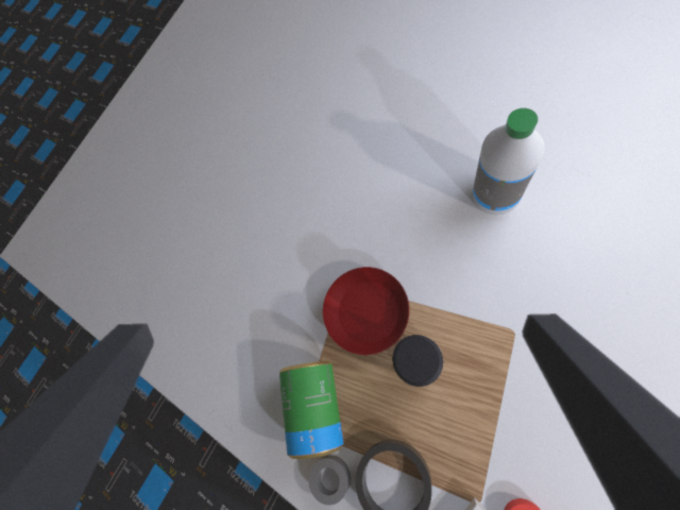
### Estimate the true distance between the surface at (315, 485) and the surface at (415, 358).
24 cm

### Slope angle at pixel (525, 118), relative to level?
0°

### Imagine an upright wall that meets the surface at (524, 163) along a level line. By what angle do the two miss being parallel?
32°

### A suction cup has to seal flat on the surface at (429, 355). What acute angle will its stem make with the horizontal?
90°

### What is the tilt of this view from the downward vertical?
23°

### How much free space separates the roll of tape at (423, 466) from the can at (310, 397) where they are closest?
3 cm

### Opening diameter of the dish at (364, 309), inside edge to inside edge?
12 cm

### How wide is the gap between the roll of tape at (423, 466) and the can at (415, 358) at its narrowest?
8 cm

